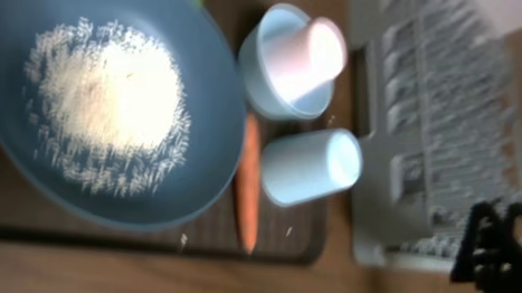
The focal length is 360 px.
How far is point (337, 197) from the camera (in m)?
0.48
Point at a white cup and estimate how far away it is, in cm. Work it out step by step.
Location: (305, 55)
Opposite edges: (268, 79), (342, 37)
Span in the image = sqrt((342 - 268)**2 + (79 - 37)**2) = 85 px
True span ~ 8.3 cm
Distance from the camera = focal length * true span / span in the image = 360 * 8.3 / 85 = 35.2 cm
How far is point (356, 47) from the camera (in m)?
0.54
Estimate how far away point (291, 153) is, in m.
0.37
